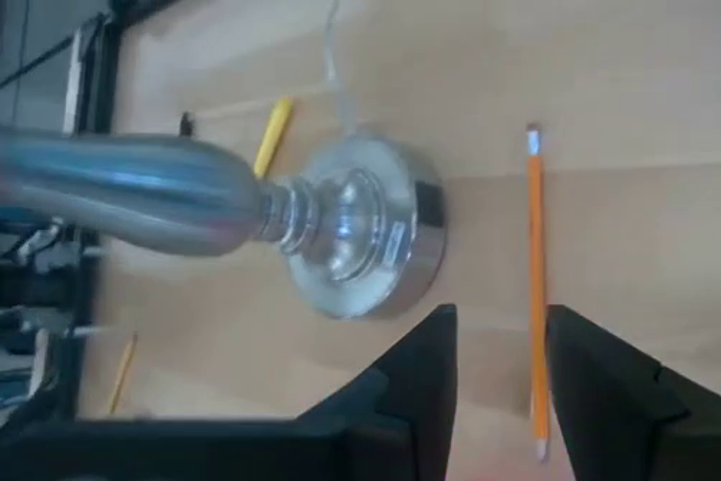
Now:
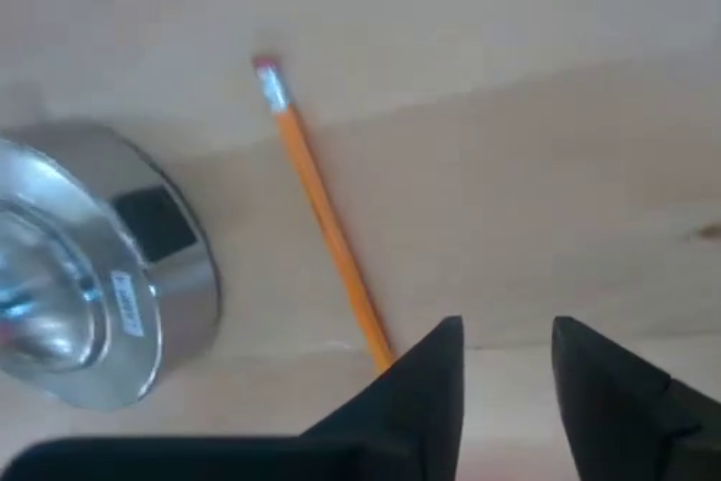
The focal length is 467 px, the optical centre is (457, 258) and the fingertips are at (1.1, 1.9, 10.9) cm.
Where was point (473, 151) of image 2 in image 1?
[654, 201]
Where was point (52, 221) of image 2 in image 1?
[379, 185]
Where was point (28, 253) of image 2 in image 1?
[362, 199]
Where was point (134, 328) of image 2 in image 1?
[389, 261]
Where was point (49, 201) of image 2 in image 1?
[382, 174]
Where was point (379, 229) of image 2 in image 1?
[569, 242]
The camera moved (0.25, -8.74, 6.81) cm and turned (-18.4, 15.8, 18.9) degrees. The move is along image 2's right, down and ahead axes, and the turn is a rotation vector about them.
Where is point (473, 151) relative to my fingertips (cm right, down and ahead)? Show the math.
In image 1: (654, 201)
Lens distortion: small
Corrected for the turn = (654, 201) rotated by (18.4, -15.8, -18.9) degrees = (475, 4)
Disparity in y = 4 - 151 = -147 px
Pixels from centre = 4 - 258 = -254 px
Depth = (focal length × move down - pixels from centre × move ahead) / disparity = (467 × (-8.74) - (-254) × 6.81) / (-147) = (-4081.58 - (-1729.74)) / (-147) = -2351.84 / (-147) = 16.0 cm
Right of the camera = (x - centre x) × depth / focal length = (473 - 457) × 16.0 / 467 = 0.5 cm
Down from the camera = (y - centre y) × depth / focal length = (151 - 258) × 16.0 / 467 = -3.7 cm
Offset = (right, down, depth) - fingertips = (0.5, -3.7, 16.0) - (1.1, 1.9, 10.9) = (-0.6, -5.6, 5.1) cm
Between the fingers? no
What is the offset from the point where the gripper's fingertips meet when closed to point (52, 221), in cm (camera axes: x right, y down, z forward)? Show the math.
In image 1: (379, 185)
Lens distortion: small
Corrected for the turn = (379, 185) rotated by (18.4, -15.8, -18.9) degrees = (168, 64)
Disparity in y = 64 - 221 = -157 px
Pixels from centre = 64 - 258 = -194 px
Depth = (focal length × move down - pixels from centre × move ahead) / disparity = (467 × (-8.74) - (-194) × 6.81) / (-157) = (-4081.58 - (-1321.14)) / (-157) = -2760.44 / (-157) = 17.6 cm
Right of the camera ≈ -15.5 cm
Down from the camera ≈ -1.4 cm
Offset = (right, down, depth) - fingertips = (-15.5, -1.4, 17.6) - (1.1, 1.9, 10.9) = (-16.6, -3.3, 6.7) cm
Between the fingers? no
